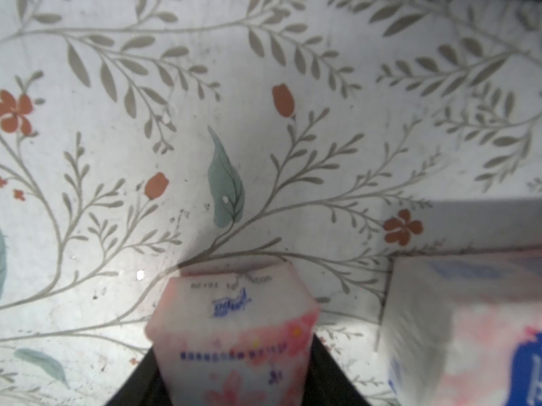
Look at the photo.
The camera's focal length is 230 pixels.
**Question:** For this image, determine the depth of the spot at pixel column 486, row 185. Use millimeters. Answer in a sentence.
**Answer:** Seen from the camera, the spot at pixel column 486, row 185 lies at a depth of 103 mm.

**Question:** Is the spot at pixel column 79, row 190 nearer the camera than the spot at pixel column 404, row 179 is? Yes or no?
**Answer:** Yes

**Question:** Let me know the depth of the spot at pixel column 101, row 388. Use millimeters. Answer in a sentence.
**Answer:** The distance from the camera to the spot at pixel column 101, row 388 is 103 mm.

**Question:** What is the distance between the camera and the spot at pixel column 13, row 326, in millimeters? Answer in a sentence.
**Answer:** Looking through the camera, the spot at pixel column 13, row 326 is about 86 mm away.

**Question:** Checking: how far is the spot at pixel column 480, row 216 from my camera right now, in millimeters? Answer in a sentence.
**Answer:** The spot at pixel column 480, row 216 is at a depth of 107 mm.

**Question:** How much distance lies between the spot at pixel column 404, row 179 and the spot at pixel column 13, row 326, point to point, in millimeters? Answer in a sentence.
**Answer:** As the crow flies, the spot at pixel column 404, row 179 to the spot at pixel column 13, row 326 is 175 mm.

**Question:** In three-dimensional space, how far apart are the spot at pixel column 101, row 388 and the spot at pixel column 318, row 157, in millimeters? Answer in a sentence.
**Answer:** The actual distance between the spot at pixel column 101, row 388 and the spot at pixel column 318, row 157 is close to 144 mm.

